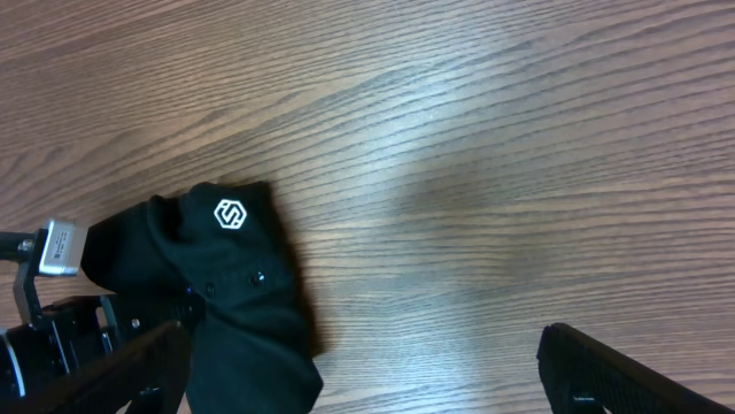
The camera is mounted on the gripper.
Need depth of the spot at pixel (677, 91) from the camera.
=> The range from the camera to the spot at pixel (677, 91) is 26.9 cm.
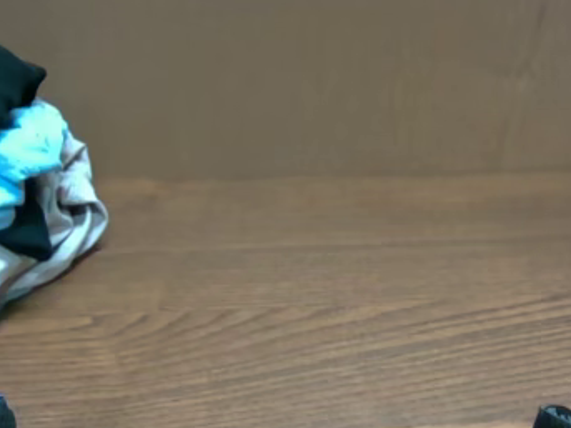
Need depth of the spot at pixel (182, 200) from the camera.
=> The range from the camera to the spot at pixel (182, 200) is 57.0 cm.
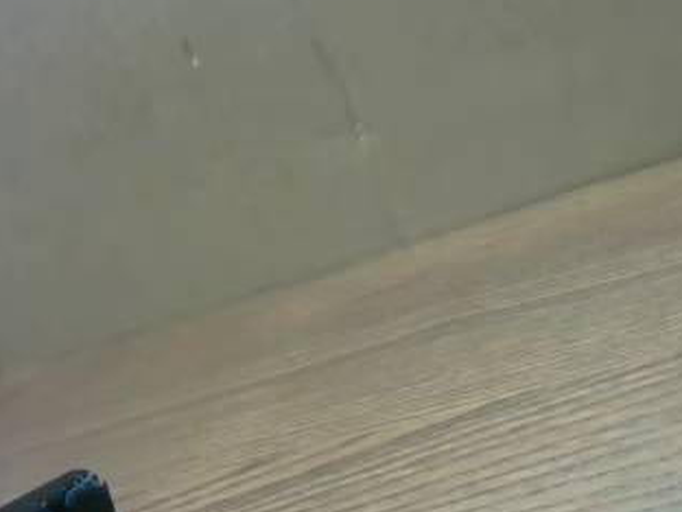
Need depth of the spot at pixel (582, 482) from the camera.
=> The range from the camera to the spot at pixel (582, 482) is 32.2 cm.
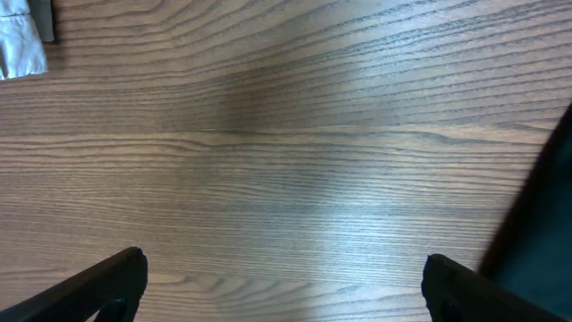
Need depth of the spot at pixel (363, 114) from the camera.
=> The range from the camera to the spot at pixel (363, 114) is 23.0 cm.
